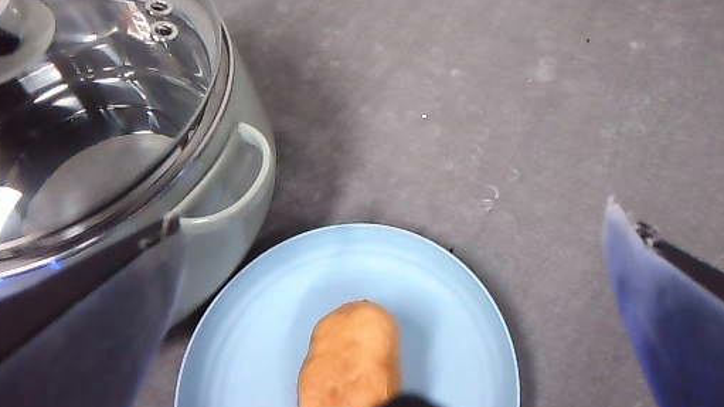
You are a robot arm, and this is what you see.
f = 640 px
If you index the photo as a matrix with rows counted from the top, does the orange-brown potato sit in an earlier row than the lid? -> No
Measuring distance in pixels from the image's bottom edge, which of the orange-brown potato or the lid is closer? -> The orange-brown potato
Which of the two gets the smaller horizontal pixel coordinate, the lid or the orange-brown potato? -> The lid
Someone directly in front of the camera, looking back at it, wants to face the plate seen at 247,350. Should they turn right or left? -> Right
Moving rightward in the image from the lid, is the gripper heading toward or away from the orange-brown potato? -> Toward
